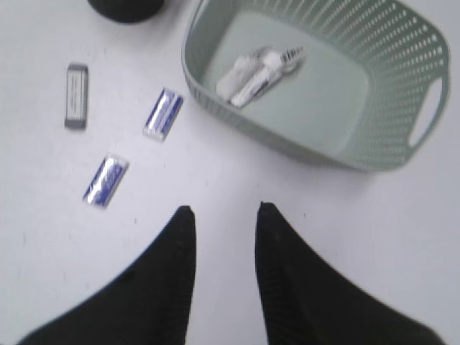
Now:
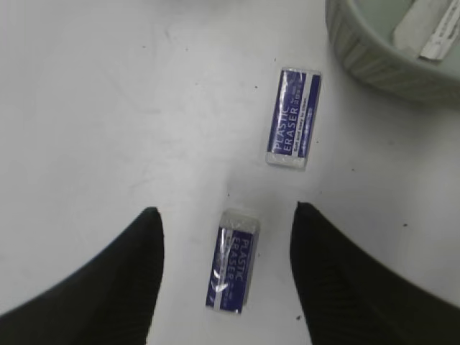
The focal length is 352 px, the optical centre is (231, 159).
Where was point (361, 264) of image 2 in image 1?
on the gripper
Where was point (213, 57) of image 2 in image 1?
[130, 71]
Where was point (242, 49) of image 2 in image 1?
[146, 72]
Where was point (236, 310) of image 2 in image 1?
[102, 209]
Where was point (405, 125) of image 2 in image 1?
[218, 134]
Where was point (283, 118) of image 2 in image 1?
[157, 111]
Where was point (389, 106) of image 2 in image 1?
[212, 122]
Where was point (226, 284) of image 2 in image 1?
[100, 193]
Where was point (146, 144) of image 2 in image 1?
[76, 105]
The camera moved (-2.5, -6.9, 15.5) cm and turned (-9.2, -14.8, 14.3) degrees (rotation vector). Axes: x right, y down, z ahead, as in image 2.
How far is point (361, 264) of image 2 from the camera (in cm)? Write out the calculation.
Match in image 1: it moves with the camera, so can't triangulate
Depth by eye ≈ 8.2 cm
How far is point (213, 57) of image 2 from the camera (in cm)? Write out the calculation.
Match in image 1: (130, 71)
Lens distortion: small
With the camera's turn undone = (130, 71) rotated by (9.2, 14.8, -14.3) degrees = (195, 31)
Shift in y = 31 − 57 = -26 px
Pixels from centre = 31 − 159 = -128 px
Depth = (focal length × move down − pixels from centre × move ahead) / shift = (352 × (-6.9) − (-128) × 15.5) / (-26) = (-2428.8 − (-1984)) / (-26) = -444.8 / (-26) = 17.1 cm
